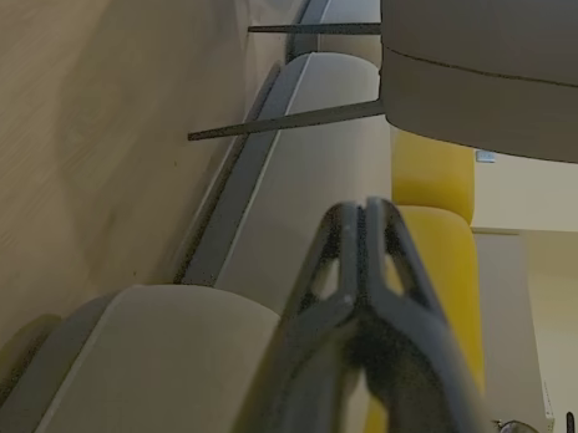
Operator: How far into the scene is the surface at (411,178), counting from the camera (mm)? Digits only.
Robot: 2316
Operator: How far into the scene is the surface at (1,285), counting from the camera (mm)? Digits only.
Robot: 775
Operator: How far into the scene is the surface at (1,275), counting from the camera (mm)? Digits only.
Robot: 773
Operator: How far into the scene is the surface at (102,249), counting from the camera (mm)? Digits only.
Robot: 990
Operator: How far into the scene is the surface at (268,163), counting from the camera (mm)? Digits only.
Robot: 1420
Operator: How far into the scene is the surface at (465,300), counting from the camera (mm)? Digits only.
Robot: 2021
